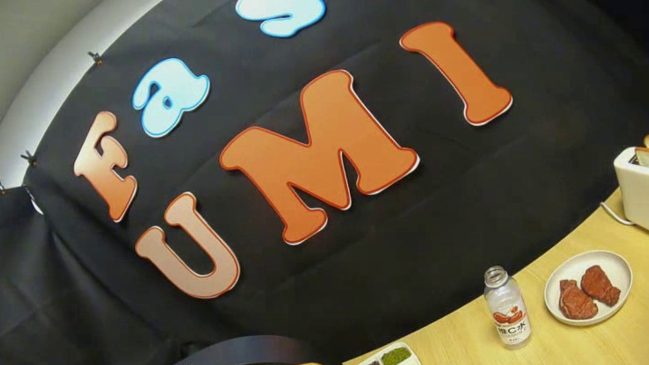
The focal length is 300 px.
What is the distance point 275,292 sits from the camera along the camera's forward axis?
2.244 feet

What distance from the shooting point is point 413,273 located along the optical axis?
0.643 metres

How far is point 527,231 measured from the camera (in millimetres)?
610

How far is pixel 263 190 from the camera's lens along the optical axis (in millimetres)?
649

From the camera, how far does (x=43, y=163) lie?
729 millimetres

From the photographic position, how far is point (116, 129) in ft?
2.272

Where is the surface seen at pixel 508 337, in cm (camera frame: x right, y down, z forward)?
(34.4, 27.5, 36.7)

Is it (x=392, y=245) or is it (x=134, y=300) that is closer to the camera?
(x=392, y=245)

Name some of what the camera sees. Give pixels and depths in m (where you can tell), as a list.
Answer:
- bottle (507, 307): 0.362 m
- raised lid (235, 361): 0.168 m
- plate (570, 271)

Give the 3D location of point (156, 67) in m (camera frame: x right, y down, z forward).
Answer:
(-0.444, -0.406, 0.666)

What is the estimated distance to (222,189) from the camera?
0.662m

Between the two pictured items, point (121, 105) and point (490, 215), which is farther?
point (121, 105)

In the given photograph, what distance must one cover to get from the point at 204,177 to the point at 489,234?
28.05 inches

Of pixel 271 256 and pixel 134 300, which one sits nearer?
pixel 271 256

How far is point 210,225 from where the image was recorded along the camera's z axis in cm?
67.6

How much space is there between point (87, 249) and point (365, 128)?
3.250 feet

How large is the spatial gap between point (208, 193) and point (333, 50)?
1.619ft

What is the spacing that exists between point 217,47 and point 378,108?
433mm
